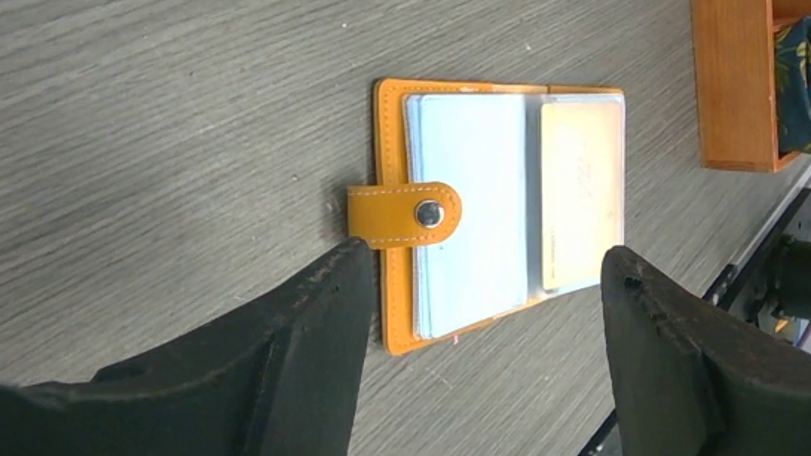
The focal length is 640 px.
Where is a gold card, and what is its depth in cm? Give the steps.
Position in the image: (584, 125)
Edges: (582, 97), (582, 285)
Span in the image = 285 − 97 = 188 px
Physical span ≈ 9.0 cm
Distance from the camera = focal length × physical span / span in the image = 640 × 9.0 / 188 = 30.6 cm
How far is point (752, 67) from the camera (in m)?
0.390
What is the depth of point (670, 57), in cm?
39.1
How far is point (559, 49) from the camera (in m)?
0.312
